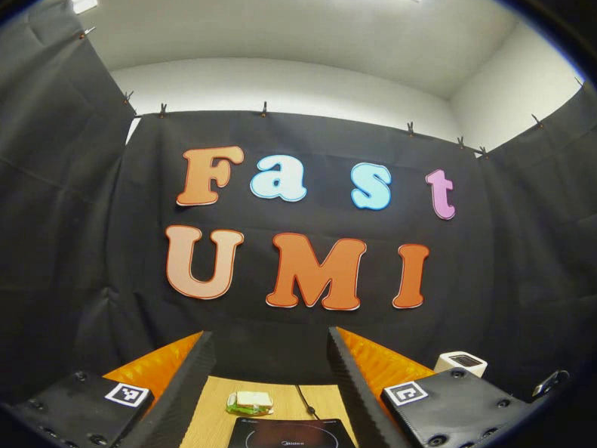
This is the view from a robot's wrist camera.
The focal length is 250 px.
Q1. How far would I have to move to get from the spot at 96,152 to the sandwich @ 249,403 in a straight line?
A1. About 118.4 cm.

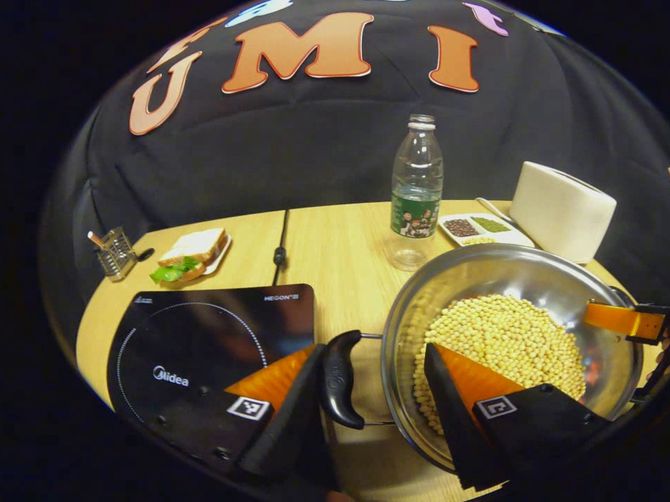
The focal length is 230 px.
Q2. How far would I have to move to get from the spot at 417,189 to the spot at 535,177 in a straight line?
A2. About 28.1 cm.

